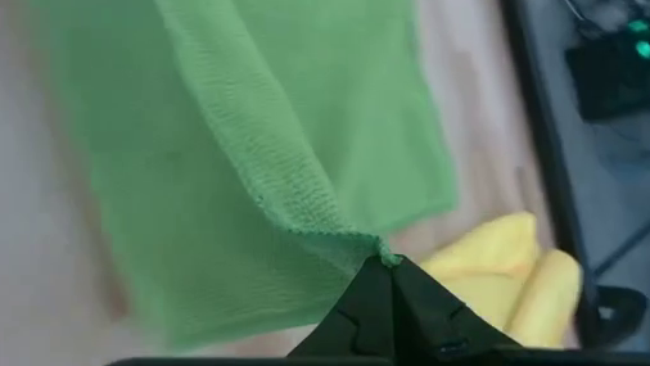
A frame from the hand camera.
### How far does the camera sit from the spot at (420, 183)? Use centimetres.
31.0 centimetres

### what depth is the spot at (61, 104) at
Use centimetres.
18.9 centimetres

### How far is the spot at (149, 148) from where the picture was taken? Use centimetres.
19.6 centimetres

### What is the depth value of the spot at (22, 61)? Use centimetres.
18.4 centimetres

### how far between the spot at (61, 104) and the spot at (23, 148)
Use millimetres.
25 millimetres

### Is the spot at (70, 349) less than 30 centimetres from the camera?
Yes

